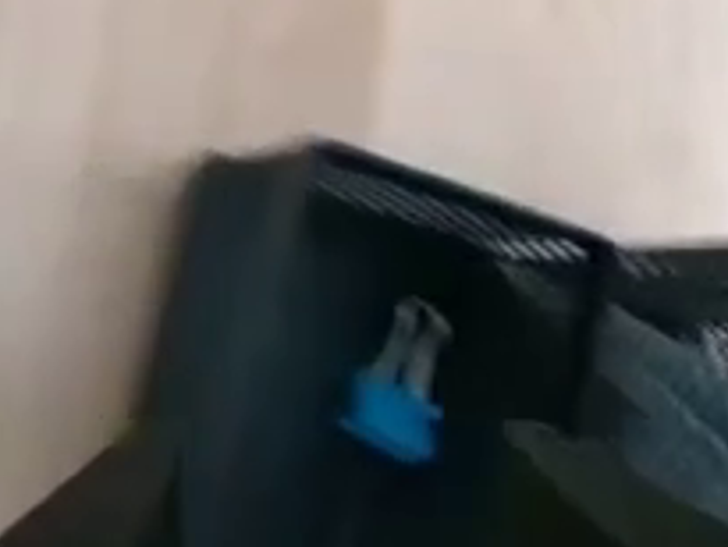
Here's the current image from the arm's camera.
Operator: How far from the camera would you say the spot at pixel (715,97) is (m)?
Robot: Somewhere near 0.230 meters.
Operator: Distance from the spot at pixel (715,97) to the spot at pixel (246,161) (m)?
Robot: Just about 0.105 meters.
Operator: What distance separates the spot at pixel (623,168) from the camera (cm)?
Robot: It's roughly 21.8 centimeters from the lens.
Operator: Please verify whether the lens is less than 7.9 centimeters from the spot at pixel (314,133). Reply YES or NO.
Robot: NO
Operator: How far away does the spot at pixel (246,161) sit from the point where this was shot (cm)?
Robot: Maybe 17.0 centimeters.
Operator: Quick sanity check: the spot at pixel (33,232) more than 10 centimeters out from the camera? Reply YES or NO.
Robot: YES
